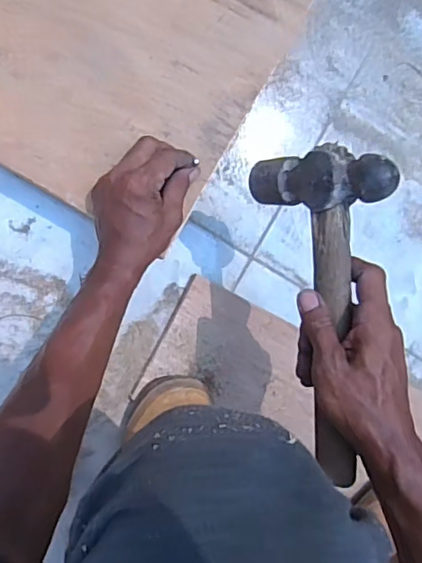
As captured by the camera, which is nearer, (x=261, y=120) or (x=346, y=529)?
(x=346, y=529)

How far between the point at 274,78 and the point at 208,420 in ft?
1.550

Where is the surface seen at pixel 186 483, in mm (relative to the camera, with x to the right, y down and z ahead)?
(-10, 76, 211)

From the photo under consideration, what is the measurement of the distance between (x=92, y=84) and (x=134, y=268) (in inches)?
7.25

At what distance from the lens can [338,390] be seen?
15.29 inches

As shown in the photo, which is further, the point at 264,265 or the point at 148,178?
the point at 264,265

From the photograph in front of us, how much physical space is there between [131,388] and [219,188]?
236 mm

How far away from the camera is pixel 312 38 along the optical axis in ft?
2.025

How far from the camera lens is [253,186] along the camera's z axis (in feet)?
1.503

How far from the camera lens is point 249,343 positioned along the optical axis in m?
0.598

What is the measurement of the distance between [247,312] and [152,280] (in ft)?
0.352

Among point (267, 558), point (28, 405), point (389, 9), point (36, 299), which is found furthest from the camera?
point (389, 9)

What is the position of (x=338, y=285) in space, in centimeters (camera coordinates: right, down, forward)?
(9.4, 0.2, 42.0)

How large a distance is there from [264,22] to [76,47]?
0.184 m

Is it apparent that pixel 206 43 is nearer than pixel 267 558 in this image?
No

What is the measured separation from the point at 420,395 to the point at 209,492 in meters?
0.502

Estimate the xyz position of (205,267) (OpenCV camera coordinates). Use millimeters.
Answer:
(-7, -16, 602)

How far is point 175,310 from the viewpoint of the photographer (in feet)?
1.932

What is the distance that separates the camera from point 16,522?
336 mm

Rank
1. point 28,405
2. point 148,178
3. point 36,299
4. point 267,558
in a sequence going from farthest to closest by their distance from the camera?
point 36,299 > point 148,178 > point 28,405 > point 267,558

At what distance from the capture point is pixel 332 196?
40.3 centimetres

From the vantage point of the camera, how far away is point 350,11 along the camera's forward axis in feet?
2.049

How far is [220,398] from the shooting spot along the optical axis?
1.949ft
